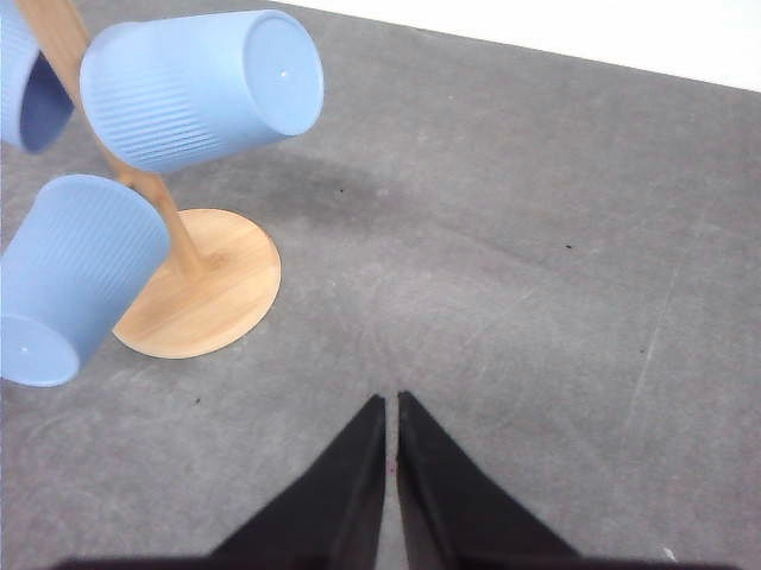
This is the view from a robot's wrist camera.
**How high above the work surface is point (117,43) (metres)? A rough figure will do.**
Approximately 0.24 metres

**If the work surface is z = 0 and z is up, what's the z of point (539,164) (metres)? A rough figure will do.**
Approximately 0.00 metres

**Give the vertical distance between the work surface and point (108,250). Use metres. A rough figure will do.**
Approximately 0.17 metres

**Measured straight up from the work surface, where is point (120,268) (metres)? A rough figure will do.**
Approximately 0.16 metres

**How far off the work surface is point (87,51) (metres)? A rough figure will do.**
Approximately 0.24 metres

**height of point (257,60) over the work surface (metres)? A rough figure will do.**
Approximately 0.25 metres

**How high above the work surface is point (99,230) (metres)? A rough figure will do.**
Approximately 0.17 metres

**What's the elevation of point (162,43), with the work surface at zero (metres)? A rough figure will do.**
Approximately 0.25 metres

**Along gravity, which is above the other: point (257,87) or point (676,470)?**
Point (257,87)

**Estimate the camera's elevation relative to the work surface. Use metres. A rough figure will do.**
Approximately 0.40 metres

